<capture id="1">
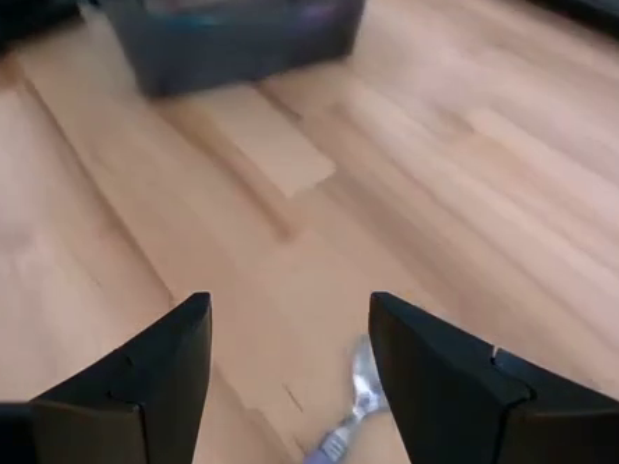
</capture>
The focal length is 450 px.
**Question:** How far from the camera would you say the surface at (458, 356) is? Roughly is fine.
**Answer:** 0.08 meters

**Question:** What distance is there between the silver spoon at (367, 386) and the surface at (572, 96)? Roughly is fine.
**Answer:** 0.26 meters

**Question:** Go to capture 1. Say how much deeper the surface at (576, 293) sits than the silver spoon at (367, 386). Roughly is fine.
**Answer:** 0.04 meters

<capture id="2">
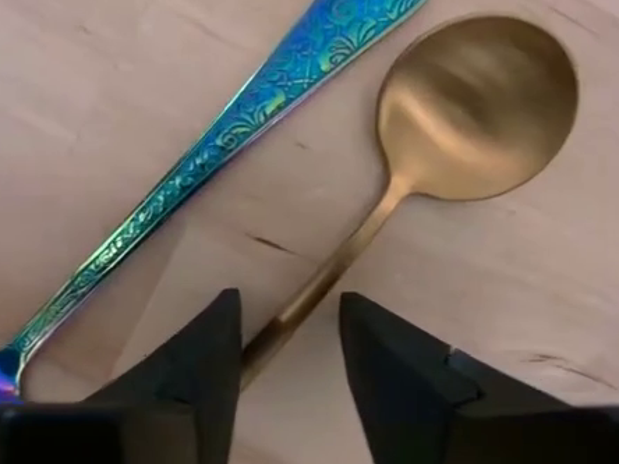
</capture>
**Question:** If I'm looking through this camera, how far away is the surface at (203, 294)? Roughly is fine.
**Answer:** 0.10 meters

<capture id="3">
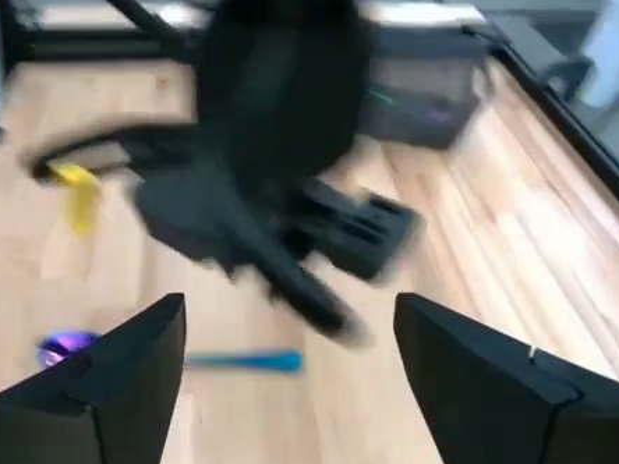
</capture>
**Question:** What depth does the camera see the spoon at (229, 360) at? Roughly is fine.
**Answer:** 0.36 meters

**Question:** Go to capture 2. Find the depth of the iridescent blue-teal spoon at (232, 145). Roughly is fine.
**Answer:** 0.10 meters

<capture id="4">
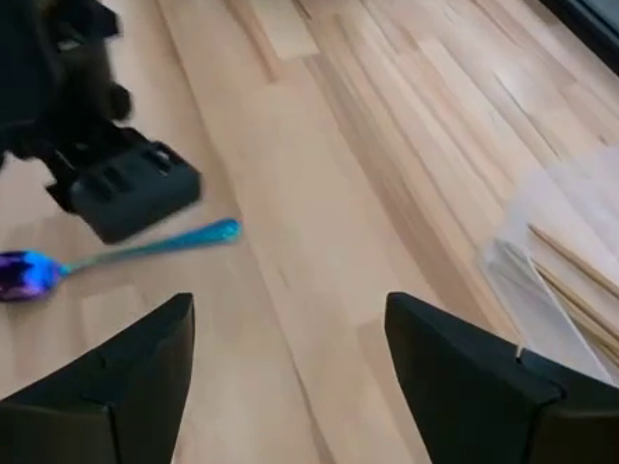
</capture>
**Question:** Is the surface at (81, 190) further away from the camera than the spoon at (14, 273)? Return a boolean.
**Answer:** False

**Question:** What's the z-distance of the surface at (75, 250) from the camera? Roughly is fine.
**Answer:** 0.33 meters

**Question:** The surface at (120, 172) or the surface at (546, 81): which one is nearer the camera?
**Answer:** The surface at (120, 172)

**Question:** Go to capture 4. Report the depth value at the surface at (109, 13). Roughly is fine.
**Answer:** 0.20 meters

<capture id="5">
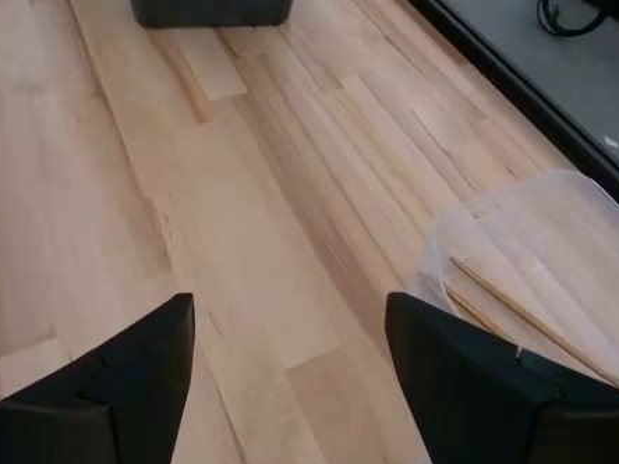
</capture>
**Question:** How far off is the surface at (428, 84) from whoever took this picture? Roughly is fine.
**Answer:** 0.50 meters

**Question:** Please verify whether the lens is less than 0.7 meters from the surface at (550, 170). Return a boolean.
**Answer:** True

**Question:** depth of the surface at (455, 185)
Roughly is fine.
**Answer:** 0.43 meters

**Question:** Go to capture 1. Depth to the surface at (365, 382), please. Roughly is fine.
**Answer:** 0.22 meters

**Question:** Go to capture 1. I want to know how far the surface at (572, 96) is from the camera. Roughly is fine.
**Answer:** 0.34 meters

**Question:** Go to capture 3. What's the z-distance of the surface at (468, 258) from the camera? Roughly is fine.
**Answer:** 0.47 meters

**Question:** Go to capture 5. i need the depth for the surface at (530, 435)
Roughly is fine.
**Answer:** 0.07 meters

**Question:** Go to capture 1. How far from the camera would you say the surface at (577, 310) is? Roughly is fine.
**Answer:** 0.25 meters

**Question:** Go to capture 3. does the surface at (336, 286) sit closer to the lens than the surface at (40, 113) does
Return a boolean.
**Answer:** True

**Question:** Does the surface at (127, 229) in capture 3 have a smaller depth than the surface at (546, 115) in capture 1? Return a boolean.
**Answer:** False

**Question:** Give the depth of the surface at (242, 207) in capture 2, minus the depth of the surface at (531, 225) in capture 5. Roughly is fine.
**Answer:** -0.31 meters

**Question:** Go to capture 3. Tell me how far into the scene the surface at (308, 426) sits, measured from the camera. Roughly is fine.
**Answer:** 0.34 meters

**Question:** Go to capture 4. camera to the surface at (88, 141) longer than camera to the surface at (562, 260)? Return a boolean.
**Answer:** False

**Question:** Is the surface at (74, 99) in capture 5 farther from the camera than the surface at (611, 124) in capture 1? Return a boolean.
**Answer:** True

